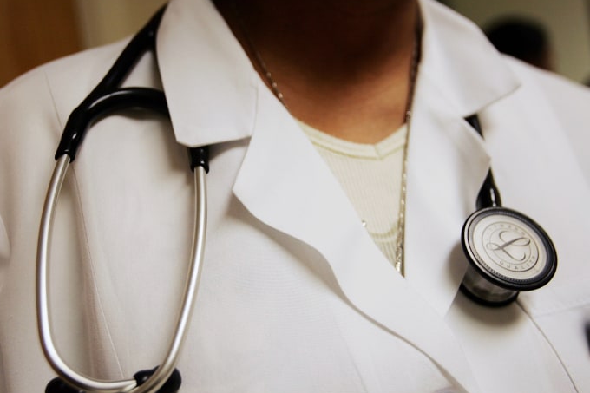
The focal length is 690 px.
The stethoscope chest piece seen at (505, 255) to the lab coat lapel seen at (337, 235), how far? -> Roughly 7.7 centimetres
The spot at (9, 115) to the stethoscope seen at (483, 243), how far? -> Roughly 23.1 centimetres
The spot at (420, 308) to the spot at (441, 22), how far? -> Roughly 20.5 centimetres
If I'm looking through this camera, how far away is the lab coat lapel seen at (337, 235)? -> Roughly 30.2 centimetres
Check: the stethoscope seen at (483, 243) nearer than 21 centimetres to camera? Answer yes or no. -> No
